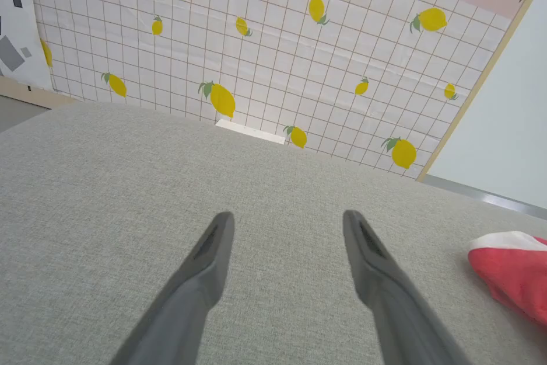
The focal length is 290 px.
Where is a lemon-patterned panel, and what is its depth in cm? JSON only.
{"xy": [255, 58], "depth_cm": 77.9}
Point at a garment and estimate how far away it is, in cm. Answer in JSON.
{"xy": [534, 274], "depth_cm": 21.8}
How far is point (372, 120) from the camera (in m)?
0.834
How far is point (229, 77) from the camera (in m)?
0.819
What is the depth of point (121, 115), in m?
0.368
